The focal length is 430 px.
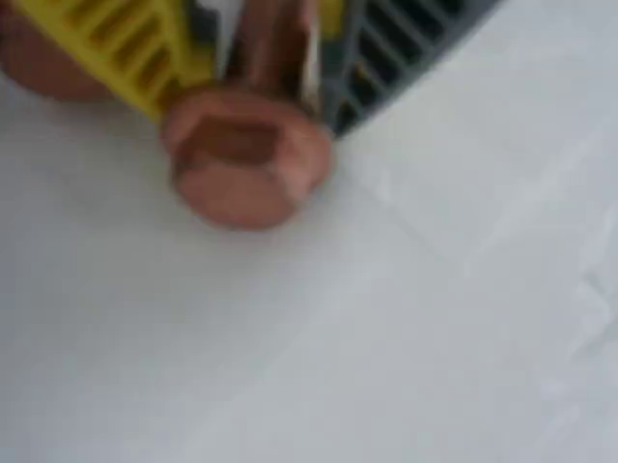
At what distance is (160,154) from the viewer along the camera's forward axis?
12.8cm

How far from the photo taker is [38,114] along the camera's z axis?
0.124 meters

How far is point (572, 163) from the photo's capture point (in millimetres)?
134

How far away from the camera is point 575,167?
13.5 cm

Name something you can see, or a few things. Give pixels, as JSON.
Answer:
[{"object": "copper bolt", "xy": [247, 159]}]
